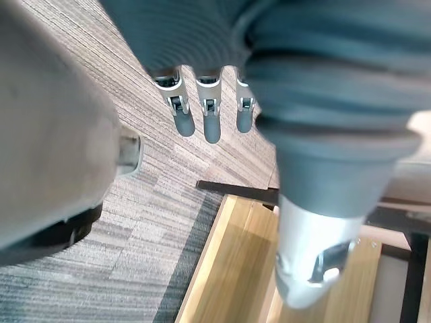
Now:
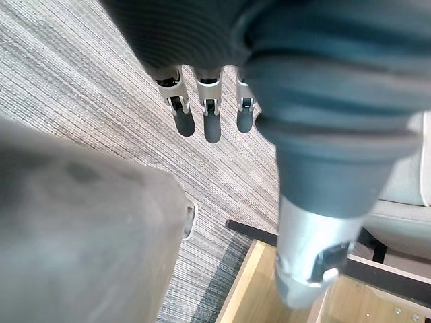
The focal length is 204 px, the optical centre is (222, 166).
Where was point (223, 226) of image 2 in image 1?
[194, 187]
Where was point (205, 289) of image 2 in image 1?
[182, 249]
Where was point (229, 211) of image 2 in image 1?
[199, 172]
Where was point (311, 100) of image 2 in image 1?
on the gripper
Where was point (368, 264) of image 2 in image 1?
hidden
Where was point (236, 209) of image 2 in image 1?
[205, 169]
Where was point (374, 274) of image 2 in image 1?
hidden
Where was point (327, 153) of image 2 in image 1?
on the gripper
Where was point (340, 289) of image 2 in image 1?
hidden
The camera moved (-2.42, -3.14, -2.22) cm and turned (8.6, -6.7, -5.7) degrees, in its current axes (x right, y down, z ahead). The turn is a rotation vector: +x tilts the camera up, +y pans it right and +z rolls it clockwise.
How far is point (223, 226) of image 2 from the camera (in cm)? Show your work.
Same point in image 1: (194, 187)
Lens distortion: small
Without the rotation = (194, 187) rotated by (-8.6, 6.7, 5.7) degrees = (214, 217)
Disparity in x = 214 - 223 = -9 px, too small to triangulate
Estimated depth ≈ 56.0 cm
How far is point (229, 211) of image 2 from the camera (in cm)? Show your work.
Same point in image 1: (199, 172)
Lens distortion: small
Without the rotation = (199, 172) rotated by (-8.6, 6.7, 5.7) degrees = (221, 202)
Disparity in y = 202 - 211 = -9 px, too small to triangulate
Estimated depth ≈ 57.1 cm
